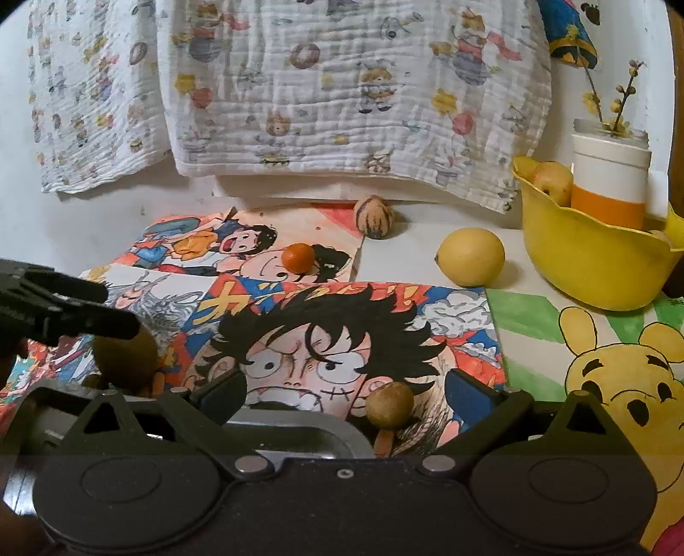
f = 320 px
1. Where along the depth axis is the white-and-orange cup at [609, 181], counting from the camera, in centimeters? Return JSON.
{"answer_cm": 18.7}
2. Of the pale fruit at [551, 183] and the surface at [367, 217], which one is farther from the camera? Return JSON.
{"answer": "surface at [367, 217]"}
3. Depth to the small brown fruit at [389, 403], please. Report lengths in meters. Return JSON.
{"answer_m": 0.172}
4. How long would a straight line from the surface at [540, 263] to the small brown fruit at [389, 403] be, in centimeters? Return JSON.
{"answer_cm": 21.2}
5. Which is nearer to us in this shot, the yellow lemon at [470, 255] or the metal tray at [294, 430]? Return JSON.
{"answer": "metal tray"}
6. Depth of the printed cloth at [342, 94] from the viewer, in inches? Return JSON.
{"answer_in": 12.2}
